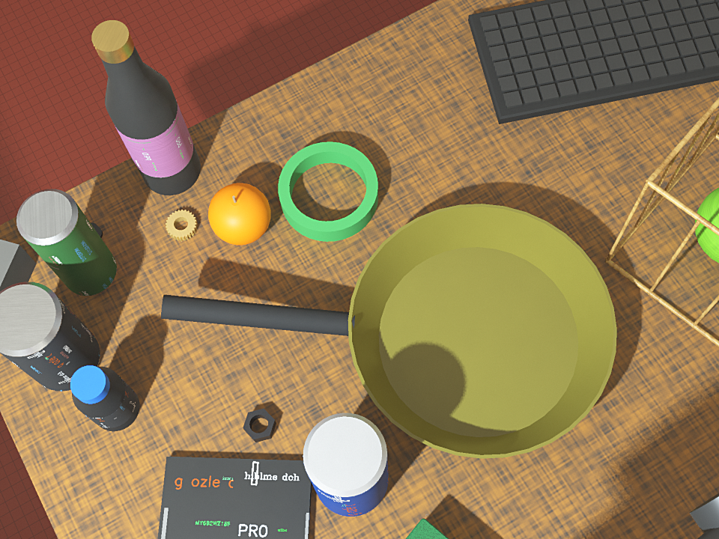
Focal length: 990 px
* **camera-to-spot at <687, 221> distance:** 96.2 centimetres.
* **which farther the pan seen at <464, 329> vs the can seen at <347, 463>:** The pan.
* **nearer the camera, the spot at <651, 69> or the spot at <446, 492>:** The spot at <446, 492>.
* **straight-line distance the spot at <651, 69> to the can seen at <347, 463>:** 52.9 centimetres.
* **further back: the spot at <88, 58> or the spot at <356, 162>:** The spot at <88, 58>.
